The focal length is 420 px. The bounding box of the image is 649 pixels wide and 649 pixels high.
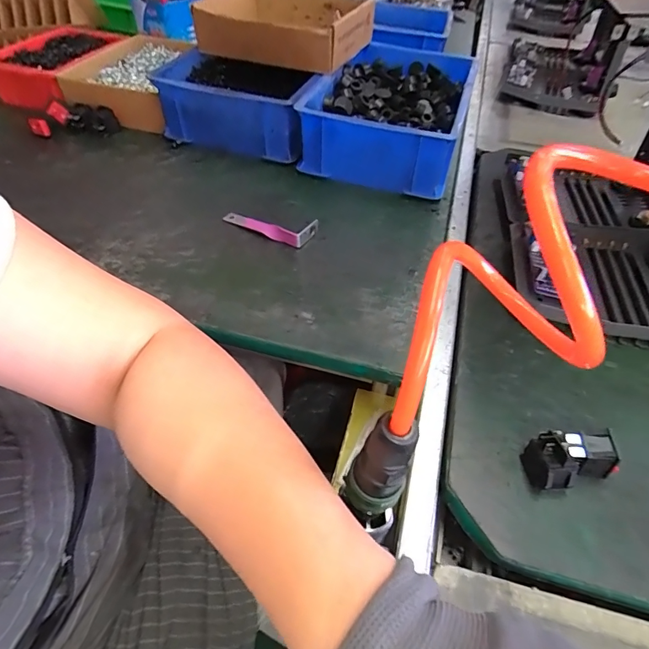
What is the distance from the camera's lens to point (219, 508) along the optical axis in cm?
19.0

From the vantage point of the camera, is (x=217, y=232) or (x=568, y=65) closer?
(x=217, y=232)

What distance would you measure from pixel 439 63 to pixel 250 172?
1.151 feet

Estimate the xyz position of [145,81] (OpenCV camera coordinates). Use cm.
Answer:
(-28.2, -38.4, 69.0)

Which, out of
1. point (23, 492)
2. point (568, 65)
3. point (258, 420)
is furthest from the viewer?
point (568, 65)

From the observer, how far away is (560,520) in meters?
0.269

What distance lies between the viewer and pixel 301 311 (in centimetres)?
40.0

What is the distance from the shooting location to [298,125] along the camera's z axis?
1.709ft

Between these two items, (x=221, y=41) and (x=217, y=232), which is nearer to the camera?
(x=217, y=232)

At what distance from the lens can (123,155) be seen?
592mm

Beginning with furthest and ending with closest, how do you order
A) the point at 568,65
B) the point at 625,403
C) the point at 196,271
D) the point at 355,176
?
the point at 568,65
the point at 355,176
the point at 196,271
the point at 625,403

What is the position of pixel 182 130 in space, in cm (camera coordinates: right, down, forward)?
(-19.1, -26.2, 58.5)

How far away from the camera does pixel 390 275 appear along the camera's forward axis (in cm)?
43.9

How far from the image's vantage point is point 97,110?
60.7cm

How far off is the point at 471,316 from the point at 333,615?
12.15 inches

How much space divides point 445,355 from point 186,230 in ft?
1.029

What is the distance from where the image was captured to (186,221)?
490 millimetres

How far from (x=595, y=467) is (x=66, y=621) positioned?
384 millimetres

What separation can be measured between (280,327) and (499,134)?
0.527 meters

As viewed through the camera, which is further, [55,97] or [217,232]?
[55,97]

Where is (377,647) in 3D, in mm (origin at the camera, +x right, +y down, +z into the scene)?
(17, 104, 130)

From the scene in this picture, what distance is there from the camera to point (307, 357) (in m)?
0.374

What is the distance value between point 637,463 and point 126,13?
4.205 ft
